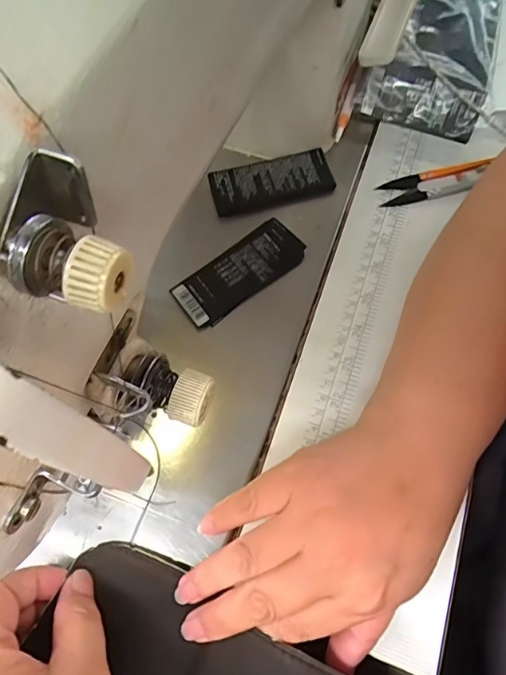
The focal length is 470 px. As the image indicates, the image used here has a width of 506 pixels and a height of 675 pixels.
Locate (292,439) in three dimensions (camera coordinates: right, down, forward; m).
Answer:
(0.024, 0.063, 0.290)

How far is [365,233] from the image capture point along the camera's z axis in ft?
1.13

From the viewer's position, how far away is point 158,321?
0.32 m

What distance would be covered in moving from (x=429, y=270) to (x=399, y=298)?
1.29 inches

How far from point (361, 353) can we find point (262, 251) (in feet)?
0.32

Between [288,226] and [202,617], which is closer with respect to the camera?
[202,617]

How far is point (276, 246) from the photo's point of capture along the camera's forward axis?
335mm

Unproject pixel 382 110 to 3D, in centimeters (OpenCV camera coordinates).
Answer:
(10.2, -17.8, 37.1)

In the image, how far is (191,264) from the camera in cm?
33.5

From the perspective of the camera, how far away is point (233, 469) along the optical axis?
28.7 cm

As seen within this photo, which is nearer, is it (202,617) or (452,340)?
(202,617)

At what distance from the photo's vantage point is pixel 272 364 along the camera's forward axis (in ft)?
1.02

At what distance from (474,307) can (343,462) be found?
11.5 centimetres

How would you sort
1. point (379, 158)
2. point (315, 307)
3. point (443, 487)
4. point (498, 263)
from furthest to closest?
point (379, 158) → point (315, 307) → point (498, 263) → point (443, 487)

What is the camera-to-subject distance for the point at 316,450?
0.769 feet

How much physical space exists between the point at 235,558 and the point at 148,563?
6.3 centimetres

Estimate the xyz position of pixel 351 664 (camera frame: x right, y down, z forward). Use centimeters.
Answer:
(4.8, 15.8, 22.9)

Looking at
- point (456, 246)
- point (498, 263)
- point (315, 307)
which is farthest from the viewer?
point (315, 307)

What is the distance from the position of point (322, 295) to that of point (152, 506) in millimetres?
174

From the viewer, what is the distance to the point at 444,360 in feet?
0.86

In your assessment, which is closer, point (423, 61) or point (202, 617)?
point (202, 617)

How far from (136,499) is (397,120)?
338mm

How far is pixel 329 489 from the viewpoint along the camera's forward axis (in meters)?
0.22
